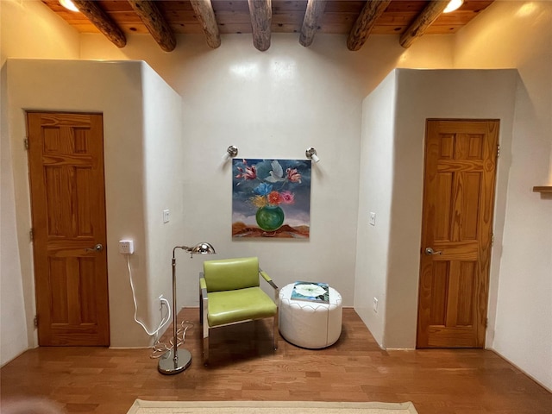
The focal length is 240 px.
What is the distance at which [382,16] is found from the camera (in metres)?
2.69

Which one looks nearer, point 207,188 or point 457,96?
point 457,96

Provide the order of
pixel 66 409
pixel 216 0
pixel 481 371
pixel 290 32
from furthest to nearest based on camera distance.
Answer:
1. pixel 290 32
2. pixel 216 0
3. pixel 481 371
4. pixel 66 409

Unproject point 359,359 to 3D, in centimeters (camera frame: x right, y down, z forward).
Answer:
(78, 142, 222)

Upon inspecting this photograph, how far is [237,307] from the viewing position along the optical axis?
88.2 inches

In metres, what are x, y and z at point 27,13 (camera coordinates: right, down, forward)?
(-2.38, -1.85, 2.29)

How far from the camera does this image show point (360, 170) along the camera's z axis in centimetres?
305

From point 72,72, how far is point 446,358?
431 centimetres

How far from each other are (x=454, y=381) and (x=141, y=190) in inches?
125

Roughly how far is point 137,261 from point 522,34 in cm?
409

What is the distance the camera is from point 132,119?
7.11 ft

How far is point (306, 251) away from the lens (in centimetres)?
312

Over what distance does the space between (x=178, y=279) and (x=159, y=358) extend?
1.02 m

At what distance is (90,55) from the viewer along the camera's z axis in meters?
3.02

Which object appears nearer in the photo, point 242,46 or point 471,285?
point 471,285

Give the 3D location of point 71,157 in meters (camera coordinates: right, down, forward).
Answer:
(-1.88, -0.46, 2.19)

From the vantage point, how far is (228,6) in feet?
8.36

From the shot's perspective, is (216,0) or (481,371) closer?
(481,371)

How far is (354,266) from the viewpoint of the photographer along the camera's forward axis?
3.15 metres

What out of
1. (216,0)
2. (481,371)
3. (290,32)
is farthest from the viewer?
(290,32)

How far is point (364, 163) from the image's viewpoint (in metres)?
2.92

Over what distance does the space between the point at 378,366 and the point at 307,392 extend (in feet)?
2.42

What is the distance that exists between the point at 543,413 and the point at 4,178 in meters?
4.66
